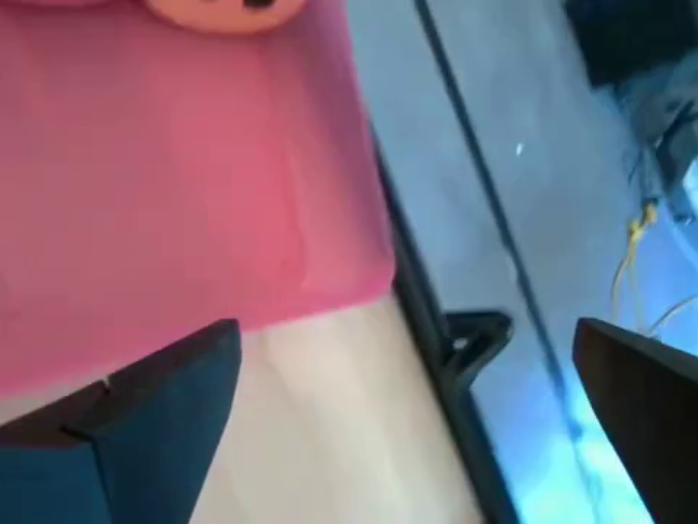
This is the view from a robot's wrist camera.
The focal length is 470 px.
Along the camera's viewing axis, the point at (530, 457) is 173 cm out.
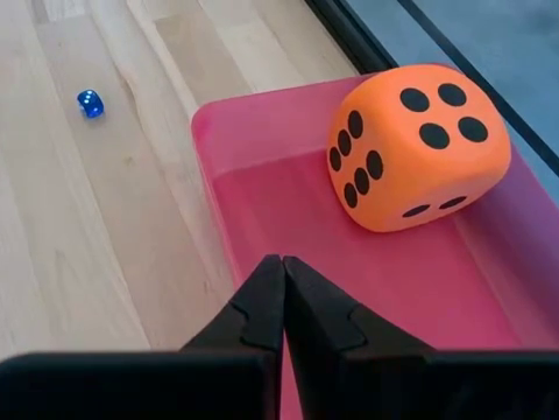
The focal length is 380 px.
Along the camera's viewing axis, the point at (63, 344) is 20 cm out.
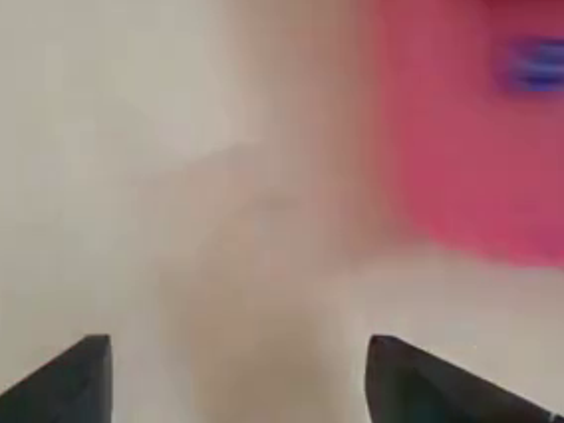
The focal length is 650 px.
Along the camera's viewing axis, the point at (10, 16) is 19 cm out.
